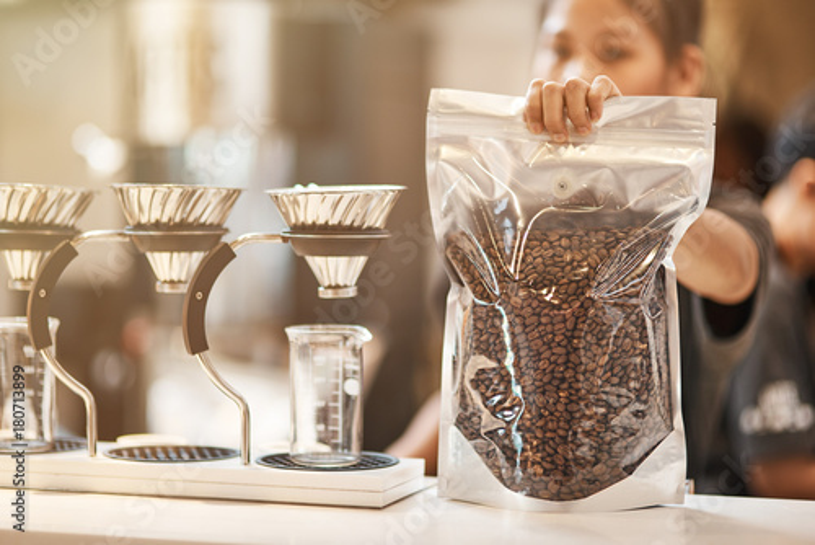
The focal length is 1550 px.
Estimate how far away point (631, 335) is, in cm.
126.1
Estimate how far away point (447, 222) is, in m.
1.282
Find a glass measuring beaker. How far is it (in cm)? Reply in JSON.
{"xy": [326, 394], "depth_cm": 133.1}
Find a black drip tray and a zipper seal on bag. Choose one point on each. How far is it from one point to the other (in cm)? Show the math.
Black drip tray: at (361, 465), depth ~ 132.4 cm
Zipper seal on bag: at (574, 139), depth ~ 126.1 cm
Gap in the image plane ~ 32.4 cm
Depth gap = 132.4 - 126.1 = 6.3 cm
Total distance = sqrt(gap in the image plane**2 + depth gap**2) = sqrt(32.4**2 + 6.3**2) = 33.0 cm
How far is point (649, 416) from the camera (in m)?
1.265
